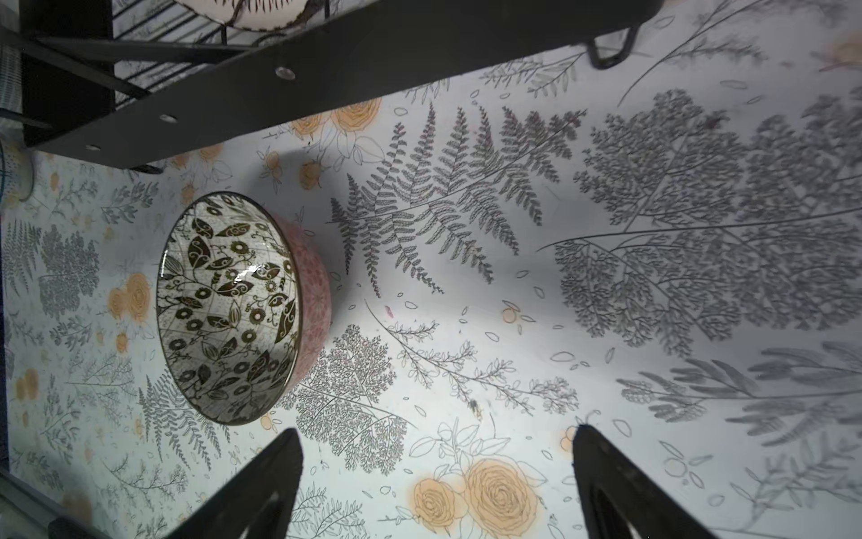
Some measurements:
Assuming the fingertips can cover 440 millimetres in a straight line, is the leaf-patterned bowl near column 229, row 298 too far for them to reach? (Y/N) N
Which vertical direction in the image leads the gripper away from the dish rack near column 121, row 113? down
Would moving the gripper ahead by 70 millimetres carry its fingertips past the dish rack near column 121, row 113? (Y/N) N
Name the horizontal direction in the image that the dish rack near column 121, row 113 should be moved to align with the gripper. right
